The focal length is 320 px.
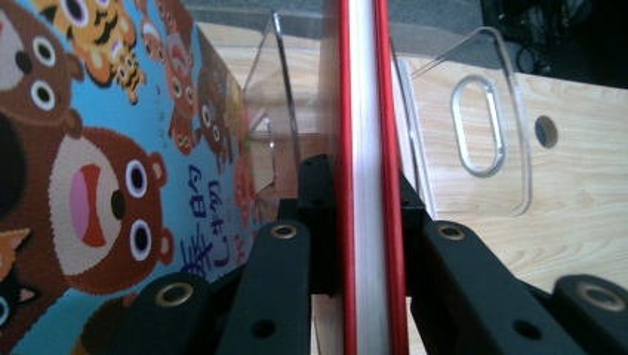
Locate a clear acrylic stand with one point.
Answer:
(490, 124)

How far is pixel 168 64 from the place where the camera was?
0.431ft

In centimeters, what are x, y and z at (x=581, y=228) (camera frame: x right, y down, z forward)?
(38.8, 7.4, 46.1)

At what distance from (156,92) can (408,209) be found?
3.84 inches

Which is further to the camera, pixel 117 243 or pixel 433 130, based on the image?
pixel 433 130

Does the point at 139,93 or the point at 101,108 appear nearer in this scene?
the point at 101,108

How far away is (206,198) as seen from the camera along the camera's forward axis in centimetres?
15.8

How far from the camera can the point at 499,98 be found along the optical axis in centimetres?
23.5

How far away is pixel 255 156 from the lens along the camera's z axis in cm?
29.9

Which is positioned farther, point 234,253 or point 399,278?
point 234,253

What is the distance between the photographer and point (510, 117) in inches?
9.04

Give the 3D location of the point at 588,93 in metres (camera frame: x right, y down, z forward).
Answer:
(0.444, -0.135, 0.515)

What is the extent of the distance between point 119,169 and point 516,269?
45.9 centimetres

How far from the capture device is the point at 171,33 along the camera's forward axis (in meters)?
0.138

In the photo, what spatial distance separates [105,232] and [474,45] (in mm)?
273

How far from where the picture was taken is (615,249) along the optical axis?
0.483 meters

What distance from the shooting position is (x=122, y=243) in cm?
8.7

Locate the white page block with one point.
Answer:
[366,178]

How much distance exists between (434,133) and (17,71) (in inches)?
15.16
